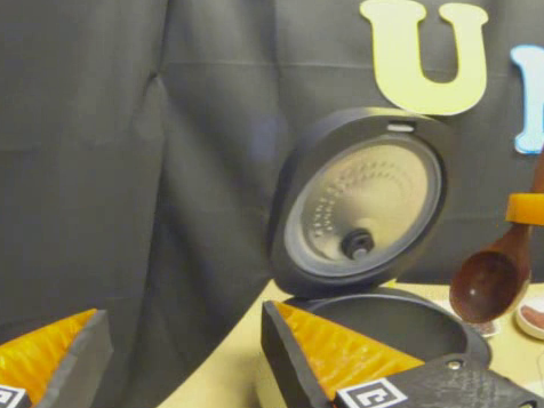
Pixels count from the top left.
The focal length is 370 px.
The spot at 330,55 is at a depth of 84 cm.
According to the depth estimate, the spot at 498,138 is 83 cm from the camera.
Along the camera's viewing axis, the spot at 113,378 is 86 cm out.
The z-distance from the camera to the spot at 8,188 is 53 cm.
